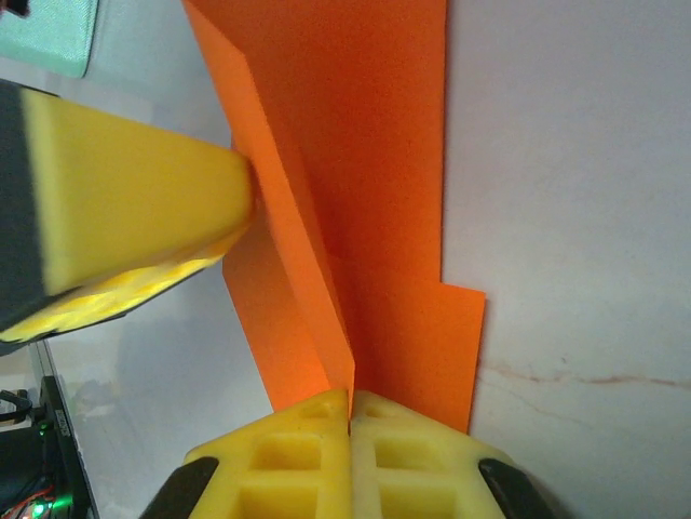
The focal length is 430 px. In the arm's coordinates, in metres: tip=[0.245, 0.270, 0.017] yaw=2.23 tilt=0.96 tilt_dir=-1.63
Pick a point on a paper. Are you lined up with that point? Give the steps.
Paper: at (378, 162)
Spot straight below the gripper: (375, 405)
Offset right in the image: about 0.006 m
Offset up in the image: about 0.056 m
Image right, in the arm's axes = (cos(yaw), sin(yaw)) = (cos(2.23), sin(2.23)) = (-0.612, 0.790)
Image up, in the arm's axes = (-sin(yaw), cos(yaw)) = (-0.790, -0.612)
Move = offset right * image right + offset up * image up = 0.006 * (-0.612, 0.790) + 0.056 * (-0.790, -0.612) = (-0.048, -0.030) m
Goal = tip + move = (0.245, 0.270) + (-0.048, -0.030) = (0.197, 0.240) m
Distance to move = sqrt((-0.048)^2 + (-0.030)^2) = 0.057 m
Lined up (within 0.02 m)? 0.057 >= 0.02, so no
